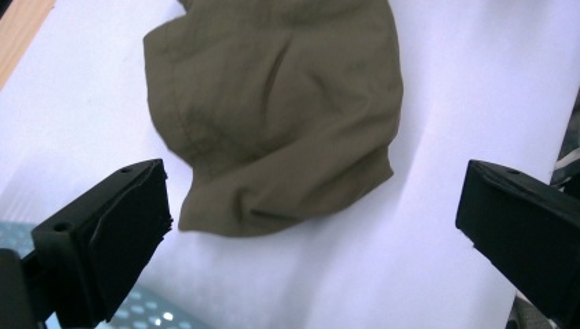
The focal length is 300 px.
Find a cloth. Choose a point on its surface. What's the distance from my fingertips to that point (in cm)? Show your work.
Where the fingertips would meet: pixel (317, 181), depth: about 11.2 cm
Cloth: pixel (274, 108), depth: about 18.4 cm
Forward = object depth - fingertip depth = 18.4 - 11.2 = 7.2 cm
Right of the fingertips: about -2.0 cm
Down from the fingertips: about -4.1 cm
Straight-line distance = sqrt(forward^2 + right^2 + down^2) = sqrt(7.2^2 + (-2.0)^2 + (-4.1)^2) = 8.5 cm
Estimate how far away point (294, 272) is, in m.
0.21
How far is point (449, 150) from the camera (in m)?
0.22
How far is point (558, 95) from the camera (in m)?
0.21
